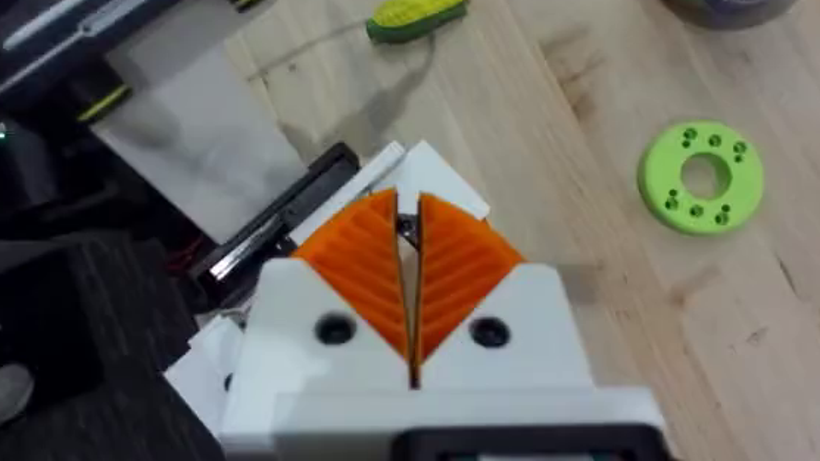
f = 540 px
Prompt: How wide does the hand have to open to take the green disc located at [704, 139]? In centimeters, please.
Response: Roughly 9.0 centimeters.

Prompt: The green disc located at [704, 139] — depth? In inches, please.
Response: Its depth is about 16.4 inches.

